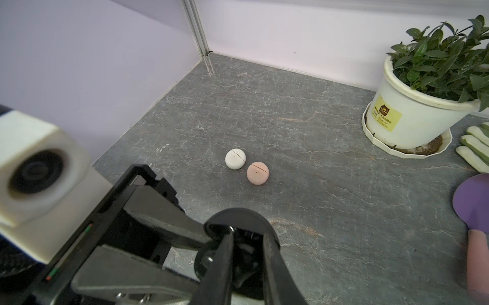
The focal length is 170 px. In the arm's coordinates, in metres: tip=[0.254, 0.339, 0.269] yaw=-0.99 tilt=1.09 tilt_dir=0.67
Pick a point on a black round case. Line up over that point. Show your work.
Black round case: at (238, 217)
Where the gripper would land: (245, 244)
Error right in the image ~ -0.004 m
Error up in the image ~ 0.014 m
Image right, in the arm's axes = (cos(yaw), sin(yaw)) = (cos(-0.99), sin(-0.99)) = (0.549, -0.836)
Image up, in the arm's axes = (-sin(yaw), cos(yaw)) = (0.836, 0.549)
Move = error right * image right + error up * image up = -0.004 * (0.549, -0.836) + 0.014 * (0.836, 0.549) = (0.010, 0.011) m
New position = tip + move = (0.254, 0.339) + (0.010, 0.011) = (0.264, 0.350) m
Length of the move = sqrt(0.010**2 + 0.011**2) = 0.015 m
Already lined up (within 0.02 m)? 0.015 < 0.02, so yes
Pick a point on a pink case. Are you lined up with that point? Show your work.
Pink case: at (257, 173)
Where the gripper would land: (245, 244)
Error right in the image ~ -0.013 m, after correcting for the viewing angle (in raw pixels, the point is right of the landing spot)
Error up in the image ~ 0.159 m
Image right, in the arm's axes = (cos(yaw), sin(yaw)) = (cos(-0.99), sin(-0.99)) = (0.549, -0.836)
Image up, in the arm's axes = (-sin(yaw), cos(yaw)) = (0.836, 0.549)
Move = error right * image right + error up * image up = -0.013 * (0.549, -0.836) + 0.159 * (0.836, 0.549) = (0.126, 0.098) m
New position = tip + move = (0.254, 0.339) + (0.126, 0.098) = (0.380, 0.437) m
Length of the move = sqrt(0.126**2 + 0.098**2) = 0.160 m
Lined up (within 0.02 m)? 0.160 >= 0.02, so no
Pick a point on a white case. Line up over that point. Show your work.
White case: at (235, 158)
Where the gripper would land: (245, 244)
Error right in the image ~ -0.064 m
Error up in the image ~ 0.198 m
Image right, in the arm's axes = (cos(yaw), sin(yaw)) = (cos(-0.99), sin(-0.99)) = (0.549, -0.836)
Image up, in the arm's axes = (-sin(yaw), cos(yaw)) = (0.836, 0.549)
Move = error right * image right + error up * image up = -0.064 * (0.549, -0.836) + 0.198 * (0.836, 0.549) = (0.130, 0.162) m
New position = tip + move = (0.254, 0.339) + (0.130, 0.162) = (0.384, 0.501) m
Length of the move = sqrt(0.130**2 + 0.162**2) = 0.208 m
Already lined up (within 0.02 m)? 0.208 >= 0.02, so no
